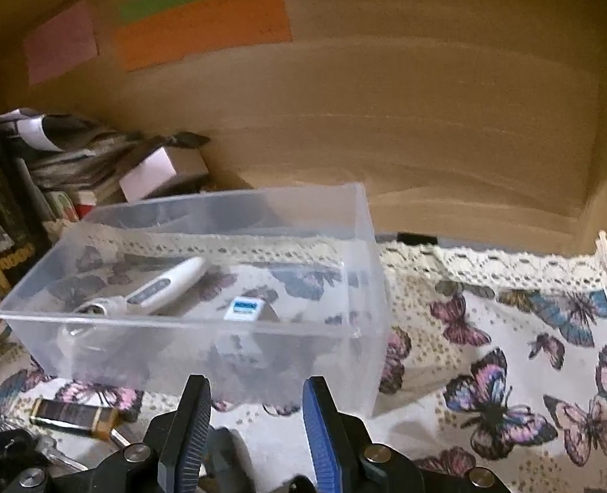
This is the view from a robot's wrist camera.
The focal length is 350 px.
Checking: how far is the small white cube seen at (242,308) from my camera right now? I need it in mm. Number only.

216

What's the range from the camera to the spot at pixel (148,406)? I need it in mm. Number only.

195

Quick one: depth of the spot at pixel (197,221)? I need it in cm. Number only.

31.6

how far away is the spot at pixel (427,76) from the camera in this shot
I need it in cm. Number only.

29.4

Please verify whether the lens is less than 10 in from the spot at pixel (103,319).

Yes.

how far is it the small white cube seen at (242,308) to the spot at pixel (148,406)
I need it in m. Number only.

0.091

